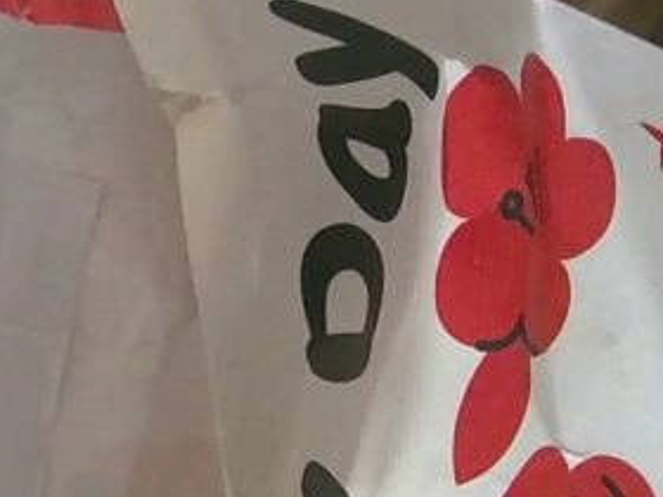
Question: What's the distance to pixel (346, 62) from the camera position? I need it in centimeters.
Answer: About 10.3 centimeters from the camera.

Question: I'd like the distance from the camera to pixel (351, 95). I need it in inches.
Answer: I'd say 4.0 inches.

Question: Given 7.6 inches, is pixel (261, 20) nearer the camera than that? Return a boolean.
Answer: True

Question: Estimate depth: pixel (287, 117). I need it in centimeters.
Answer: Looks like 9.5 centimeters.

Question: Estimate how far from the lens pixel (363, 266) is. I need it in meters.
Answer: That's 0.099 meters.

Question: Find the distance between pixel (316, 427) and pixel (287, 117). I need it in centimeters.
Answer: The distance is about 3.1 centimeters.

